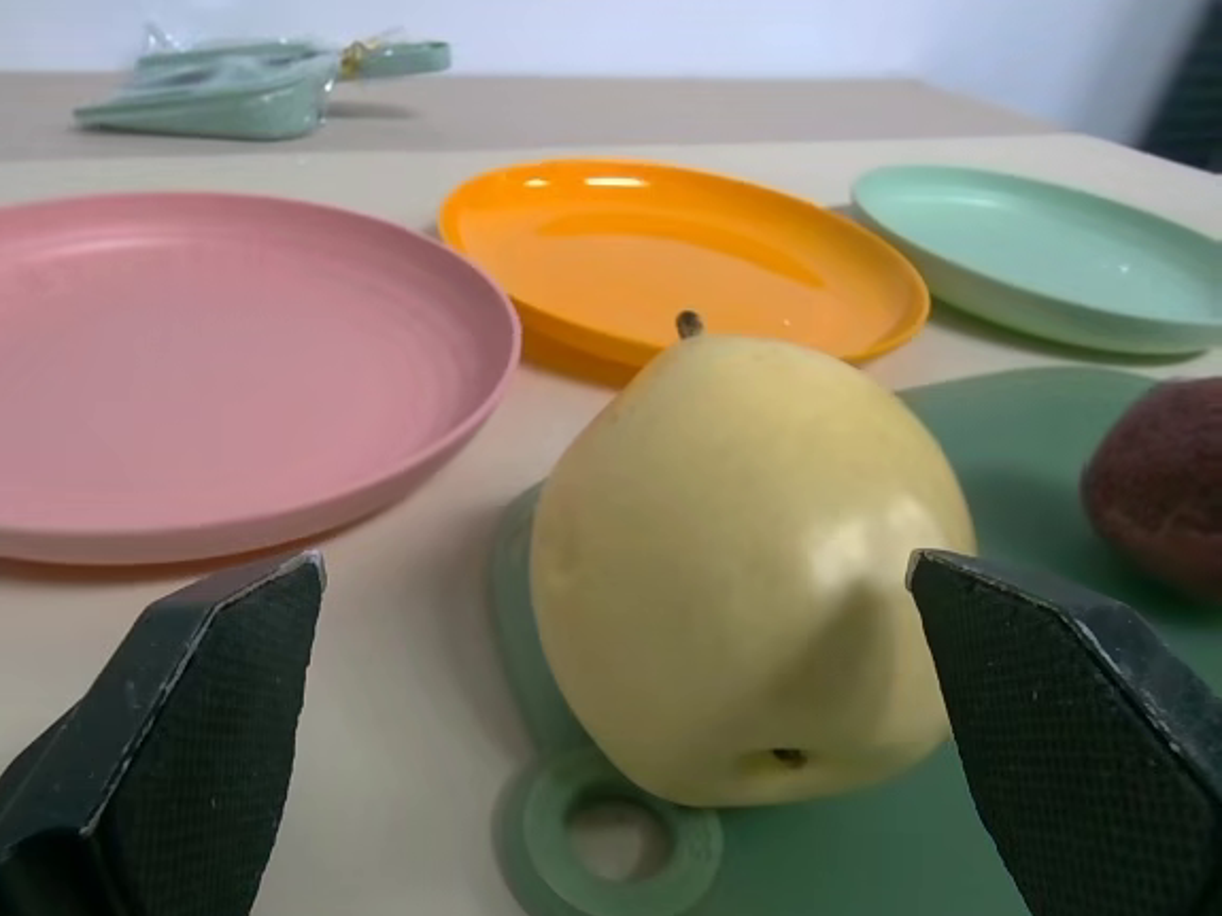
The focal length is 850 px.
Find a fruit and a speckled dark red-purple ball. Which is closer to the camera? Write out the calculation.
Fruit: at (727, 526), depth ~ 11.4 cm
Speckled dark red-purple ball: at (1152, 477), depth ~ 19.8 cm
Comparison: 11.4 < 19.8
Closer: fruit
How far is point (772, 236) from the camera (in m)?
0.392
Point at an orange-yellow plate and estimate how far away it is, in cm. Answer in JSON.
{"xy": [600, 247], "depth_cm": 36.8}
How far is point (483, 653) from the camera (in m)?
0.179
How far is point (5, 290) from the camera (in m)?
0.257
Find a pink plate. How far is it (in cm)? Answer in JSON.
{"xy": [109, 377], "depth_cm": 24.4}
